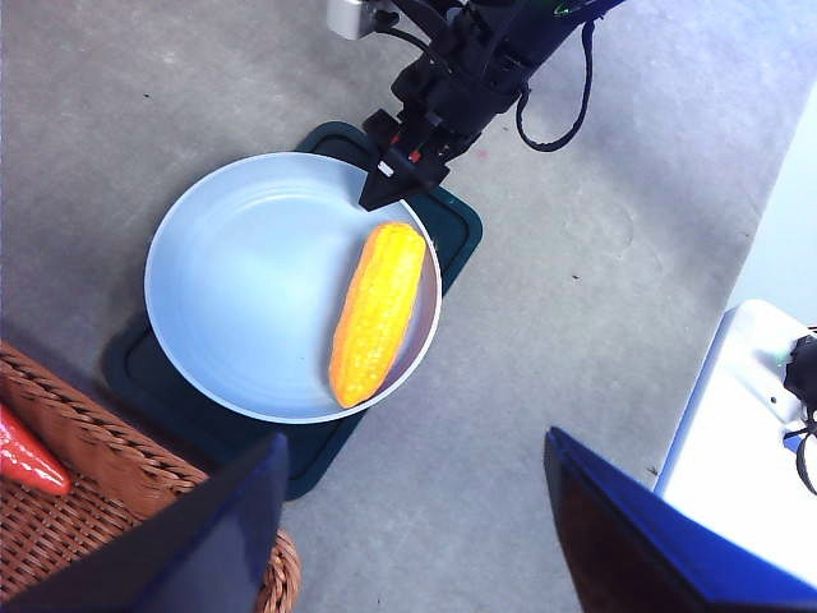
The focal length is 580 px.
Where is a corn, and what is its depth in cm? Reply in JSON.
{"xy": [377, 312], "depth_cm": 39.8}
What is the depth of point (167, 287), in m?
0.399
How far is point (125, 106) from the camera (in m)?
0.464
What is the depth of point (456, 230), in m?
0.481
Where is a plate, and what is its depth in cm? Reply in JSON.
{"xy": [244, 287], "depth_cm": 42.8}
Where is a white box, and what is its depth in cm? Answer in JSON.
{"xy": [747, 434], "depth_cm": 47.1}
